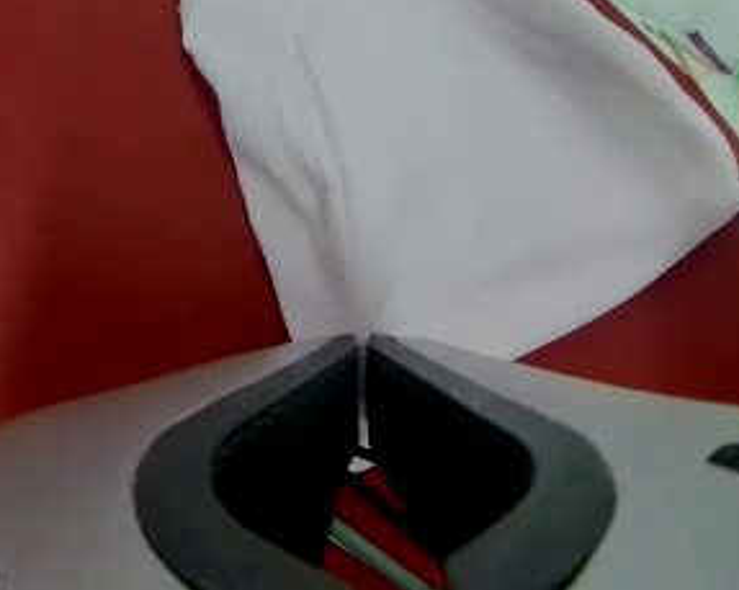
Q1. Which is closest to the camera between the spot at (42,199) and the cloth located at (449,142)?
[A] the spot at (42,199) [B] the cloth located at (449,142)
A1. [A] the spot at (42,199)

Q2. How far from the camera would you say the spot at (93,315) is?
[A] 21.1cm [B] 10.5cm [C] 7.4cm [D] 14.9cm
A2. [B] 10.5cm

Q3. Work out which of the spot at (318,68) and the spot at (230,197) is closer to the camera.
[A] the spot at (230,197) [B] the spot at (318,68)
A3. [A] the spot at (230,197)

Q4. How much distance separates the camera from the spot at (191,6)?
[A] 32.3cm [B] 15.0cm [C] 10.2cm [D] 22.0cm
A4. [B] 15.0cm

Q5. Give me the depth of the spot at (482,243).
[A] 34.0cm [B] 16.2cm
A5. [B] 16.2cm

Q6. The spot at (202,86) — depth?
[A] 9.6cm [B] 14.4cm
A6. [B] 14.4cm

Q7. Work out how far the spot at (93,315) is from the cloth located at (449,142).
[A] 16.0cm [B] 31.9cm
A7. [A] 16.0cm

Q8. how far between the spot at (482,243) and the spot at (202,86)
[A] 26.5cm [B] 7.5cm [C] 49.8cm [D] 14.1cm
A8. [D] 14.1cm

